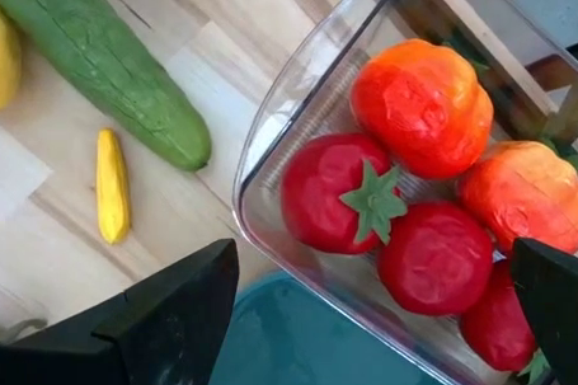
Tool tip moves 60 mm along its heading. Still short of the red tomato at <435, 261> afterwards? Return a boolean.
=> True
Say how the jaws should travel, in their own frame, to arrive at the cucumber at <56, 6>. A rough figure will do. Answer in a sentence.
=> Move the gripper 153 mm to the left, 68 mm up and 132 mm forward.
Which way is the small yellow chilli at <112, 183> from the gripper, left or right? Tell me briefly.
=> Left, judging by the image.
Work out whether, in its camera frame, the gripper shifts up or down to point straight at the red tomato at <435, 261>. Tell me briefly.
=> I'd say down.
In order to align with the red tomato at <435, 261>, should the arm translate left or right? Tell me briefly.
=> Hmm, right.
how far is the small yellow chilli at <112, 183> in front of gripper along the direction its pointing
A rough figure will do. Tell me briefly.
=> Close to 127 mm.
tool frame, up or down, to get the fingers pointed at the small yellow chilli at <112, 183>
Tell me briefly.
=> The gripper should go down.
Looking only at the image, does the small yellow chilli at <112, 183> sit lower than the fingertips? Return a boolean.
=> False.
